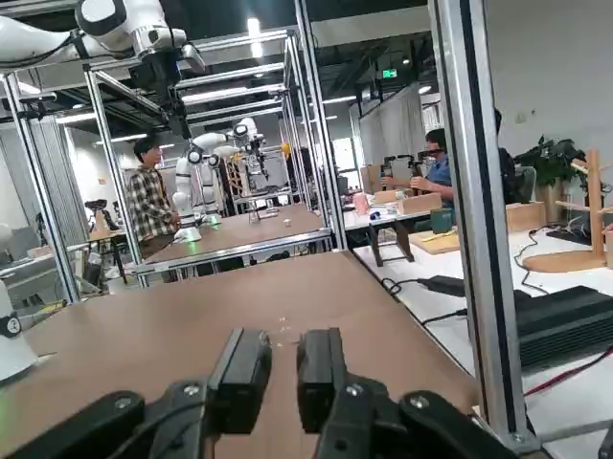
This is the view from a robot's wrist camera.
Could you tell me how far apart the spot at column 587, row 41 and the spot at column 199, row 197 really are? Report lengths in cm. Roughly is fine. 422
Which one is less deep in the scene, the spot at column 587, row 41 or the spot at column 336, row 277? spot at column 336, row 277
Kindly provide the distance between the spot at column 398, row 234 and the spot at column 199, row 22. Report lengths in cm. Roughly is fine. 397
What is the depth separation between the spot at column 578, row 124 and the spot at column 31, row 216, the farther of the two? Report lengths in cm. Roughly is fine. 64
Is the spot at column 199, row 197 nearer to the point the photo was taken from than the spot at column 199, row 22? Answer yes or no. Yes
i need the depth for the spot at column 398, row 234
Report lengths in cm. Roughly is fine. 145
